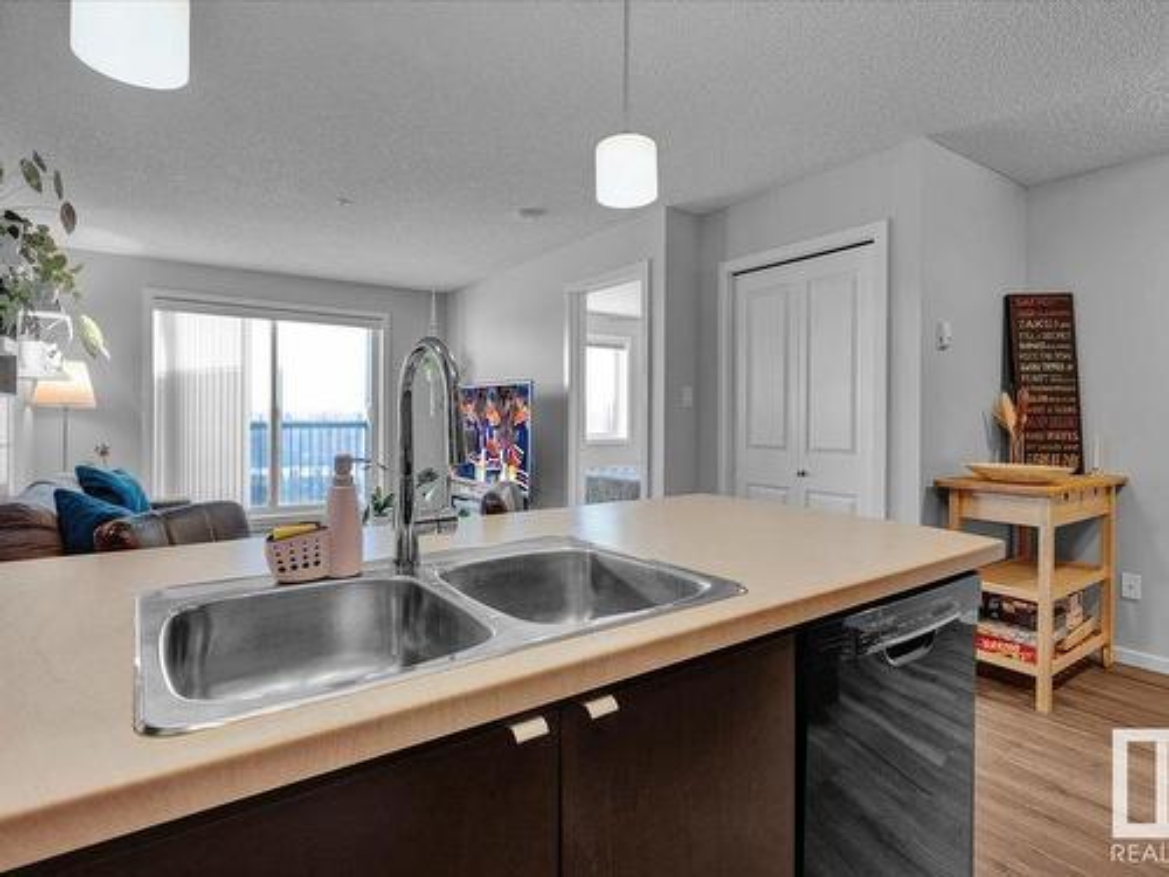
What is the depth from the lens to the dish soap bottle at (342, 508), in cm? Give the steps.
Edge pixels: (339, 453), (347, 577)
True size parallel to the image plane ≈ 20.1 cm
Size in pixels = sqrt((347 - 339)^2 + (577 - 453)^2) = 124 px
Focal length ≈ 640 px
Depth = focal length * true size / size in pixels = 640 * 20.1 / 124 = 103.7 cm
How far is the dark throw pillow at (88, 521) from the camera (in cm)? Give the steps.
Edge pixels: (55, 513), (129, 513)
True size parallel to the image plane ≈ 23.4 cm
Size in pixels = 129 - 55 = 74 px
Depth = focal length * true size / size in pixels = 640 * 23.4 / 74 = 202.4 cm
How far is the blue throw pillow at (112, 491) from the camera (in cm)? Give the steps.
Edge pixels: (74, 470), (149, 500)
True size parallel to the image plane ≈ 37.8 cm
Size in pixels = sqrt((149 - 74)^2 + (500 - 470)^2) = 81 px
Depth = focal length * true size / size in pixels = 640 * 37.8 / 81 = 298.7 cm
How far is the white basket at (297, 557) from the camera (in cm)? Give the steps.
Edge pixels: (264, 553), (329, 553)
True size parallel to the image plane ≈ 10.1 cm
Size in pixels = 329 - 264 = 65 px
Depth = focal length * true size / size in pixels = 640 * 10.1 / 65 = 99.4 cm
